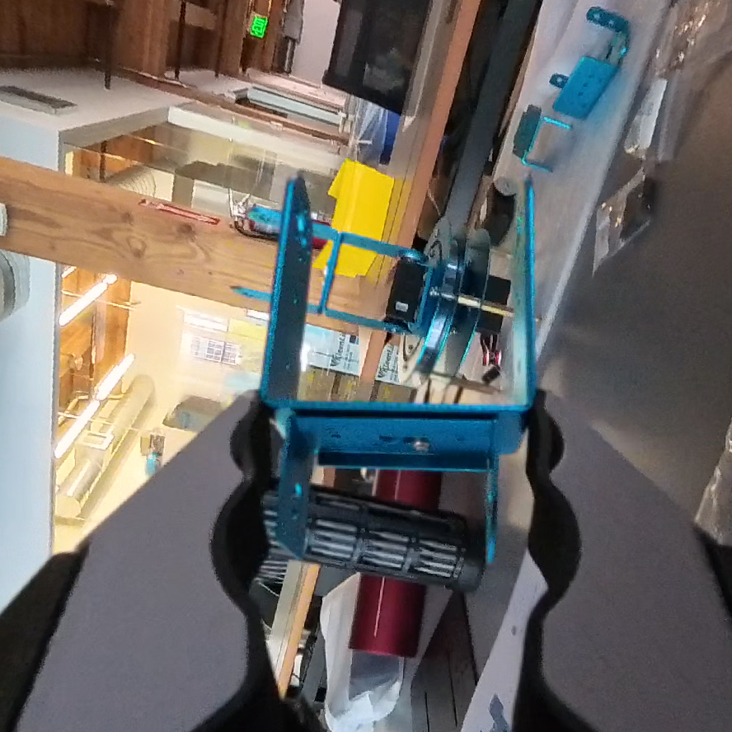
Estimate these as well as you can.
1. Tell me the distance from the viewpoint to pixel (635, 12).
Pixel (635, 12) has a depth from the camera of 428 mm.
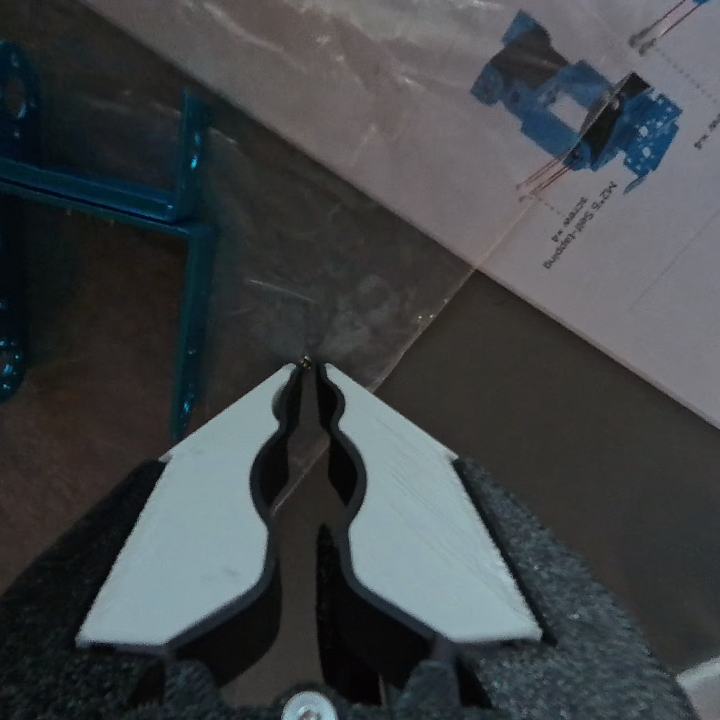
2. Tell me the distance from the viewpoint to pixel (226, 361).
Pixel (226, 361) has a depth from the camera of 151 mm.
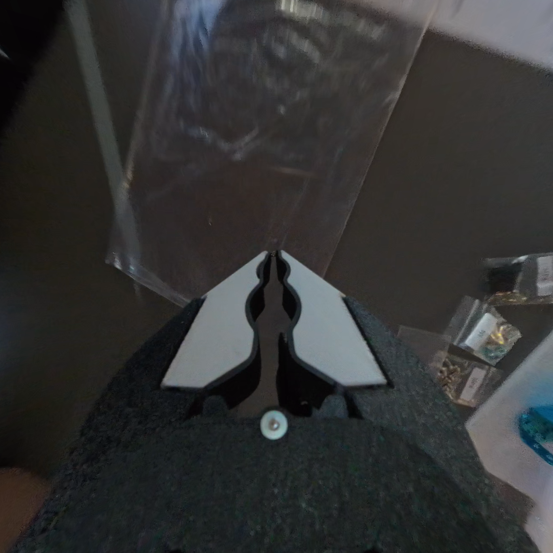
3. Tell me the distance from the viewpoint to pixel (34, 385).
Pixel (34, 385) has a depth from the camera of 212 mm.
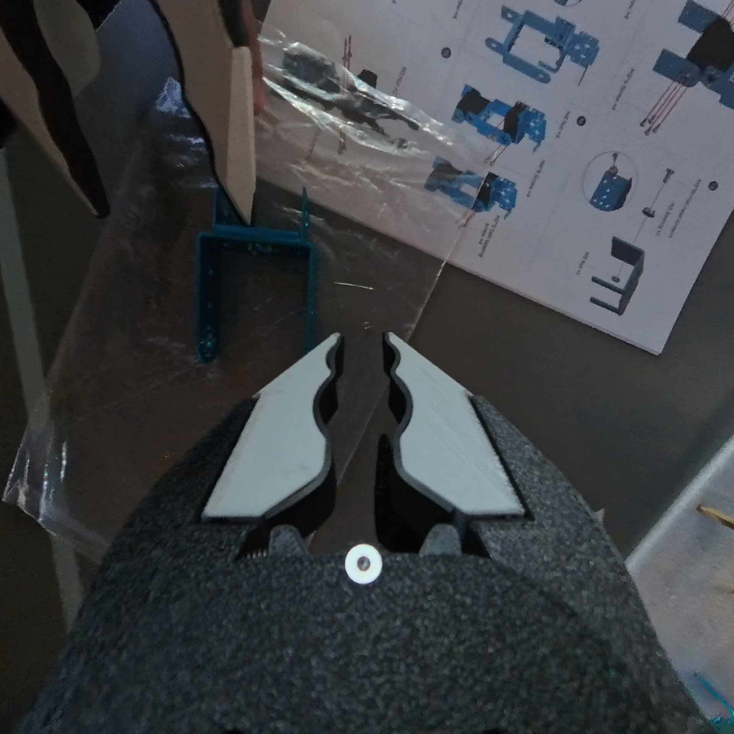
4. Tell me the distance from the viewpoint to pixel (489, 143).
Pixel (489, 143) has a depth from the camera of 174 mm.
